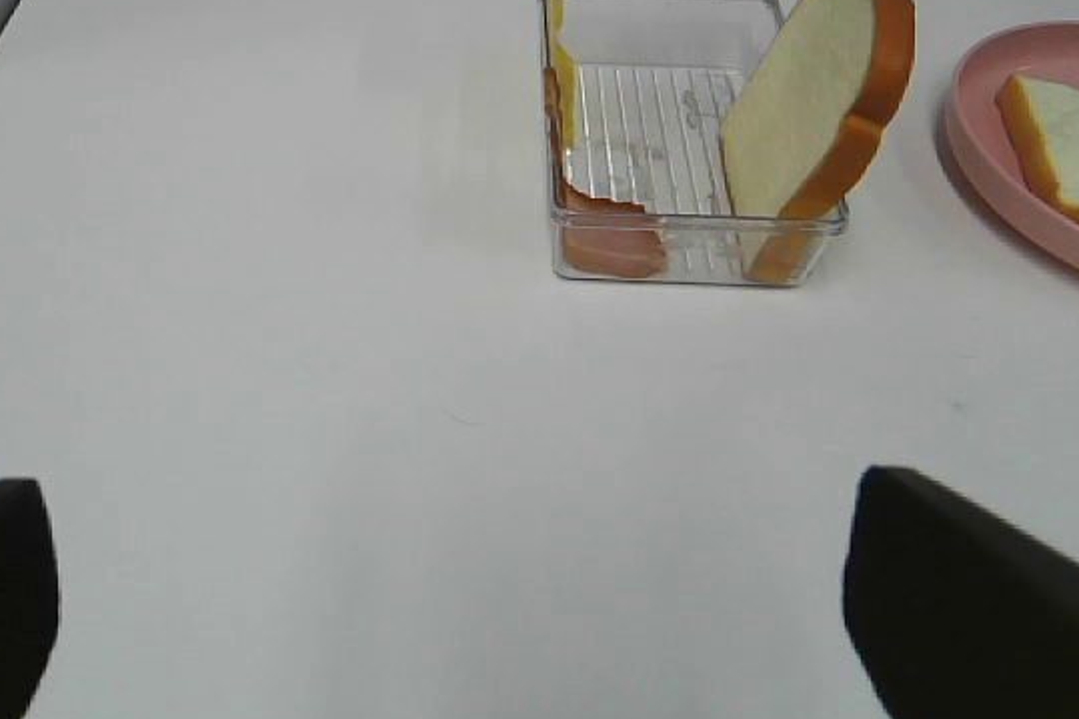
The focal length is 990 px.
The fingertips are 242 mm off the table.
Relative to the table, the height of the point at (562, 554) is 0 mm.
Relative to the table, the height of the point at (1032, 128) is 20 mm.
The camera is 354 mm above the table.
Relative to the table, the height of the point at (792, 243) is 33 mm.
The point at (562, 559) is 0 mm above the table.
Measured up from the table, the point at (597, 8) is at 34 mm.
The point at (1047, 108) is 23 mm above the table.
